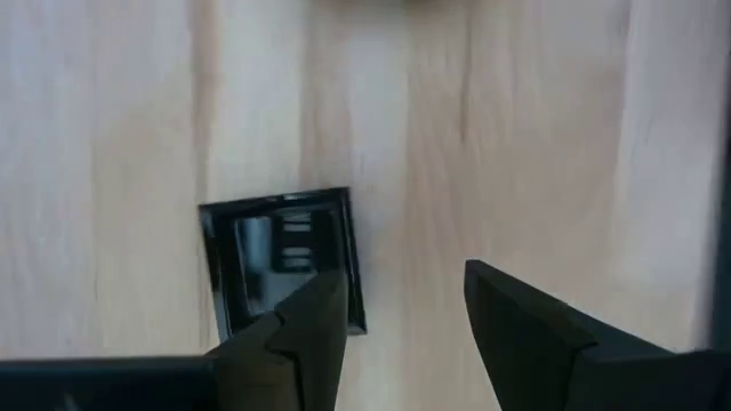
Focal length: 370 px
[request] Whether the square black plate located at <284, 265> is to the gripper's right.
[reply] No
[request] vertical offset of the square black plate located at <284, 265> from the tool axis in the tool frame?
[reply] It's 2.3 cm down.
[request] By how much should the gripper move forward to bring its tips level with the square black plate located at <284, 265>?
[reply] Still 4.8 cm.
